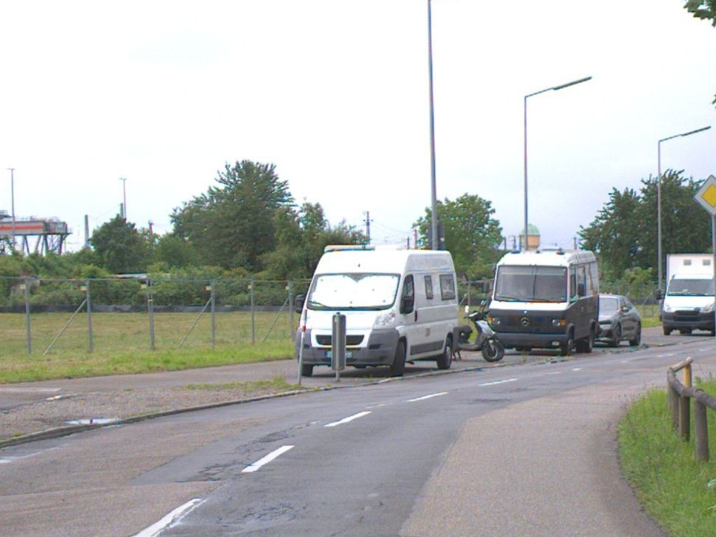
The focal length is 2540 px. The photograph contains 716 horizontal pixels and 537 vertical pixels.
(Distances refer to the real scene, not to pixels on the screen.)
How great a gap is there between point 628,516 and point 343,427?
11.1 meters

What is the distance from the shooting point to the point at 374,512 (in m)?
17.2

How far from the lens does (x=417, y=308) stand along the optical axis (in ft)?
159

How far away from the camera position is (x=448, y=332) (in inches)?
1991

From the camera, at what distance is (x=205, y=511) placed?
1773cm

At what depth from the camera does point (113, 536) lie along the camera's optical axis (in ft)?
53.0

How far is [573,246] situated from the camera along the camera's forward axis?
6775 cm

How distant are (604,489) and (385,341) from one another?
28707mm

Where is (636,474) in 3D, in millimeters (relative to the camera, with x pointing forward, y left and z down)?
(20893, -2294, 1689)

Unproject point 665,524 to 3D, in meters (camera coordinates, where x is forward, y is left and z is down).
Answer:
(16.33, -1.98, 1.64)

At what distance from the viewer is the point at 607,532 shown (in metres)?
15.9

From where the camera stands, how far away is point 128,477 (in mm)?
22072

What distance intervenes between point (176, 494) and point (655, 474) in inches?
151

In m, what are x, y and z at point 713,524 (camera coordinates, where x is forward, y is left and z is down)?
(15.06, -2.11, 1.51)

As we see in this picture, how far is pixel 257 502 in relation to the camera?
18291 millimetres
